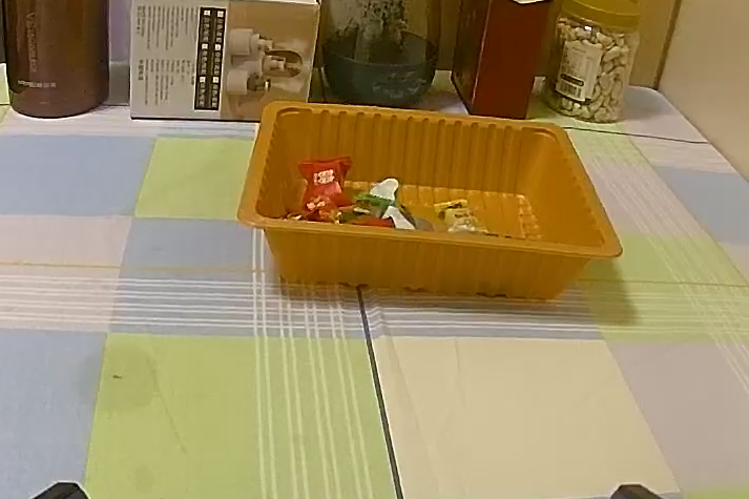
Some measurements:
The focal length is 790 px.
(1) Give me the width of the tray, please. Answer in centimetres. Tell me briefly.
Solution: Looks like 27.5 centimetres.
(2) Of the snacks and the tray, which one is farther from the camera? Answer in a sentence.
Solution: That would be the snacks.
